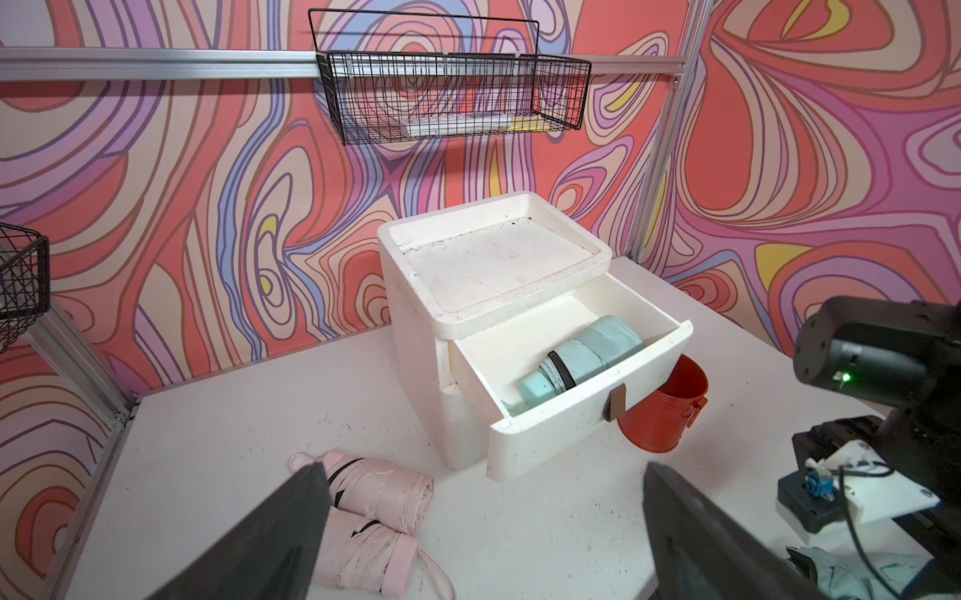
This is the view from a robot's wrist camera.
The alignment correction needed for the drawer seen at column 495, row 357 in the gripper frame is 0.6 inches to the right and 6.5 inches down.
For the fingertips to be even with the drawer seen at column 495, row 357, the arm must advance 10.9 inches.
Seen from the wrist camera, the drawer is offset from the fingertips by 0.6 inches to the right.
